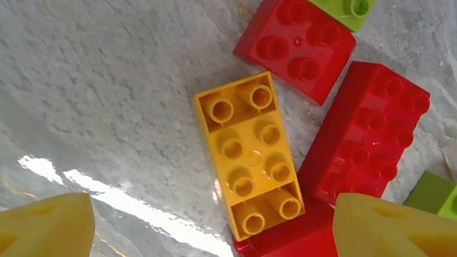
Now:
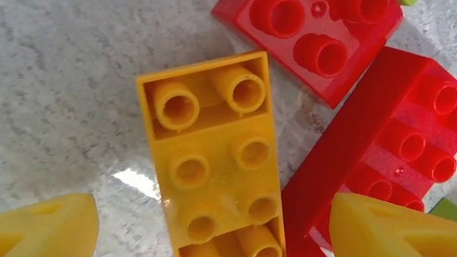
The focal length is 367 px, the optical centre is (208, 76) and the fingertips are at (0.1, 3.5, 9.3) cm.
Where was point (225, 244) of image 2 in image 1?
[261, 203]
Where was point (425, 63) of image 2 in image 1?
[376, 67]
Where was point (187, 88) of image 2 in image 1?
[225, 97]
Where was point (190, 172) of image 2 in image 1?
[232, 151]
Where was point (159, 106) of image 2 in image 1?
[210, 109]
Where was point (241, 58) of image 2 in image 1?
[255, 76]
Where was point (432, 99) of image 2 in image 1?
[384, 90]
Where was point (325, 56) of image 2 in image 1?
[305, 69]
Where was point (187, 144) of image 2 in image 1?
[229, 132]
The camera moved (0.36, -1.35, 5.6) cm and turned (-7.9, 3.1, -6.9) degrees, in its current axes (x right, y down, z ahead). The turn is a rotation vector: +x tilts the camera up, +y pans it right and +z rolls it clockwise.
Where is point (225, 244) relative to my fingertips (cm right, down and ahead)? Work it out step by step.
Same point in image 1: (261, 203)
Lens distortion: small
Without the rotation = (261, 203) rotated by (7.9, -3.1, 6.9) degrees = (227, 152)
Shift in y = 152 − 244 = -92 px
Pixels from centre = 152 − 76 = 76 px
Depth = (focal length × move down − pixels from centre × move ahead) ÷ shift = (367 × (-1.35) − 76 × 5.6) ÷ (-92) = (-495.45 − 425.6) ÷ (-92) = -921.05 ÷ (-92) = 10.0 cm
Right of the camera = (x − centre x) × depth ÷ focal length = (225 − 208) × 10.0 ÷ 367 = 0.5 cm
Down from the camera = (y − centre y) × depth ÷ focal length = (244 − 76) × 10.0 ÷ 367 = 4.6 cm
Offset = (right, down, depth) − fingertips = (0.5, 4.6, 10.0) − (0.1, 3.5, 9.3) = (0.4, 1.1, 0.7) cm
Would the fingertips close on that exact spot? maybe
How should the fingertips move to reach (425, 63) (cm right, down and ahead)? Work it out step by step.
Same point in image 1: (376, 67)
Lens distortion: small
Without the rotation = (376, 67) rotated by (7.9, -3.1, 6.9) degrees = (357, 36)
Shift in x = 357 − 425 = -68 px
Pixels from centre = 357 − 208 = 149 px
Depth = (focal length × move right − pixels from centre × move ahead) ÷ shift = (367 × 0.36 − 149 × 5.6) ÷ (-68) = (132.12 − 834.4) ÷ (-68) = -702.28 ÷ (-68) = 10.3 cm
Right of the camera = (x − centre x) × depth ÷ focal length = (425 − 208) × 10.3 ÷ 367 = 6.1 cm
Down from the camera = (y − centre y) × depth ÷ focal length = (63 − 76) × 10.3 ÷ 367 = -0.4 cm
Offset = (right, down, depth) − fingertips = (6.1, -0.4, 10.3) − (0.1, 3.5, 9.3) = (6.0, -3.9, 1.0) cm
Would the fingertips close on that exact spot? no
